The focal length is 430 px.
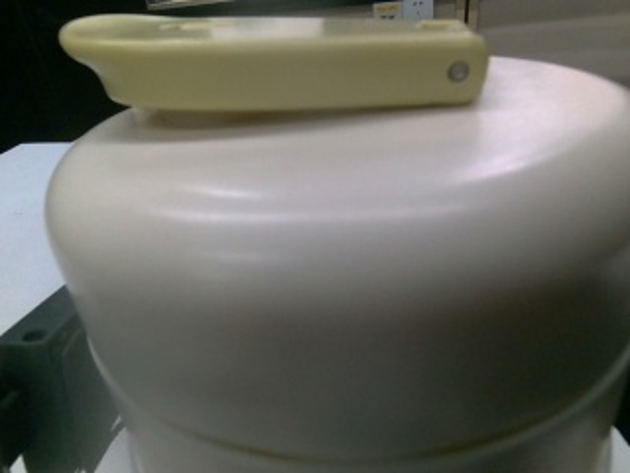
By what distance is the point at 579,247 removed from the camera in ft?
0.147

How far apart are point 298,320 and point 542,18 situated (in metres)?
1.406

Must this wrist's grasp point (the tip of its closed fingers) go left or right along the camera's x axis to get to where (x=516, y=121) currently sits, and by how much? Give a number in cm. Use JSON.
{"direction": "right", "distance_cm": 1.9}

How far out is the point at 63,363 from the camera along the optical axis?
0.060 m

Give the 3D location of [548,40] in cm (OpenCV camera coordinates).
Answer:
(64.2, -53.9, 118.3)

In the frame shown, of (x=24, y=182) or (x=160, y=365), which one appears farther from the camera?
(x=24, y=182)

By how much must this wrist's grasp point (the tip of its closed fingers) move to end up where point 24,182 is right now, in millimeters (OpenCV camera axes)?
(-259, -56, 251)

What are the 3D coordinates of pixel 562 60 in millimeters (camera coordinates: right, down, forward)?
(690, -493, 1202)

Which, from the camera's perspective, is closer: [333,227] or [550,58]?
[333,227]

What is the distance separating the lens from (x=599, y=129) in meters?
0.052

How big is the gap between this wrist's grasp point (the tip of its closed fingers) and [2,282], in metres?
0.222

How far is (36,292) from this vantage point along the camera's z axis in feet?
0.740

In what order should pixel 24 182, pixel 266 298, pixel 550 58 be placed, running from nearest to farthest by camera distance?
pixel 266 298, pixel 24 182, pixel 550 58

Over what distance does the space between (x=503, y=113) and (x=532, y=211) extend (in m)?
0.018

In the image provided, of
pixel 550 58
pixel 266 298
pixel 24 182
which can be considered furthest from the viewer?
pixel 550 58

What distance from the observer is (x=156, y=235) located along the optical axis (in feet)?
0.150

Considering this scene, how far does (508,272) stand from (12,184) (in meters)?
0.426

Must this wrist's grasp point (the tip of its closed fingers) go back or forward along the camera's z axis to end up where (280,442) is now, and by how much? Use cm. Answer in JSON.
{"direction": "back", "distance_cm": 6.1}

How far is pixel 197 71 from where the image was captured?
2.09 inches

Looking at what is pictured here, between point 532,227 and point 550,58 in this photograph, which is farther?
point 550,58

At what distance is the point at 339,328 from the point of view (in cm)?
4.3

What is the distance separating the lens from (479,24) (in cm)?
120.7

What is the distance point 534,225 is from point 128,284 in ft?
0.143

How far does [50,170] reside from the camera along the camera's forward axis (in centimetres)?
37.9

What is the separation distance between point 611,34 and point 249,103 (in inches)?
56.49

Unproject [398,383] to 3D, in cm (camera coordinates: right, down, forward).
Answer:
(0.9, 1.6, 4.6)

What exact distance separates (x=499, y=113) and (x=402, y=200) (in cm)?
2.2
